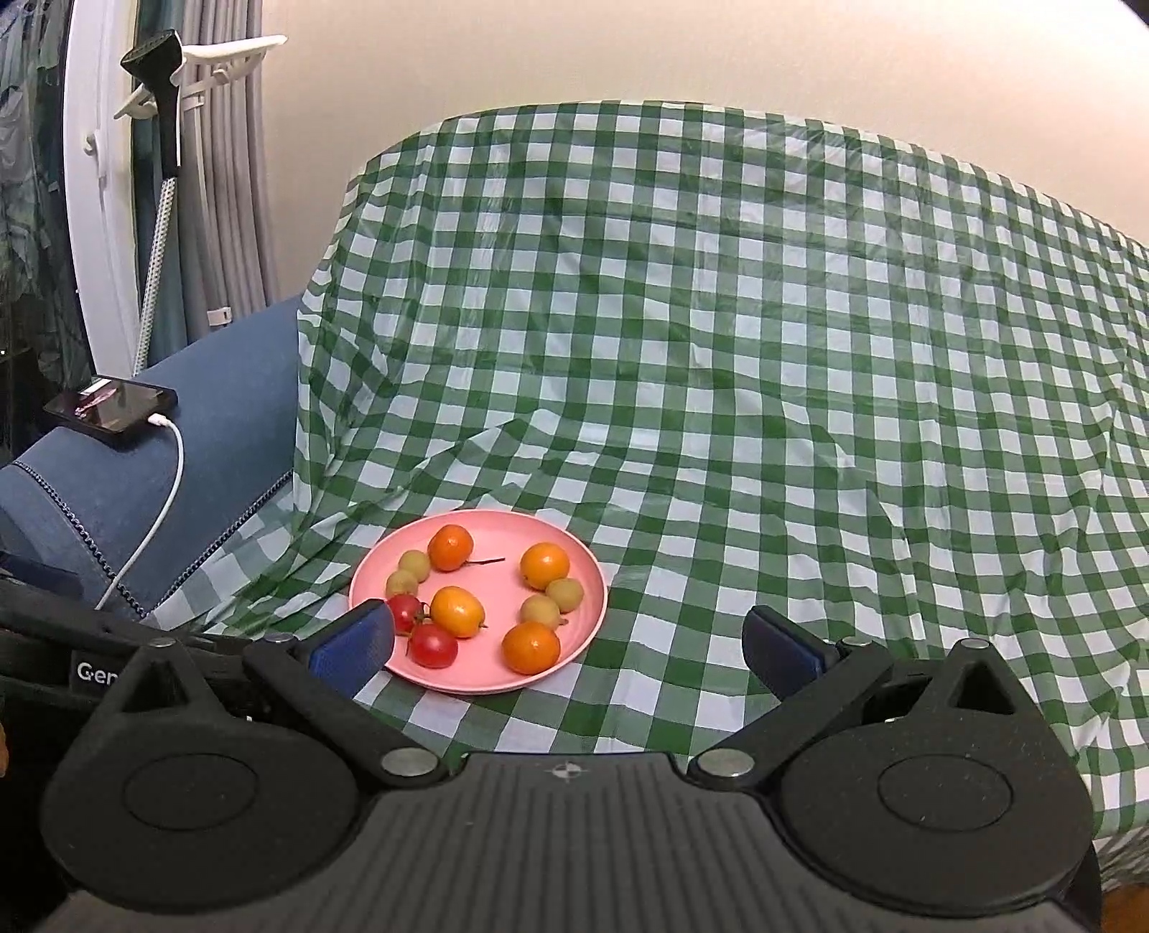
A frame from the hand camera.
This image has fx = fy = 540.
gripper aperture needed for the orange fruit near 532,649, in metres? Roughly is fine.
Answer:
roughly 0.04 metres
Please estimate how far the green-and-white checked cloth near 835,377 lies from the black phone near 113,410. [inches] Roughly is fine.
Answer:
roughly 31 inches
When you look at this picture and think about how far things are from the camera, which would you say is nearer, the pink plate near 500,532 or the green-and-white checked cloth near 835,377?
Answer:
the pink plate
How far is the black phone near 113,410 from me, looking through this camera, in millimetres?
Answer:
roughly 327 millimetres
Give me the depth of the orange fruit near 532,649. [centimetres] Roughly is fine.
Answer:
roughly 35 centimetres
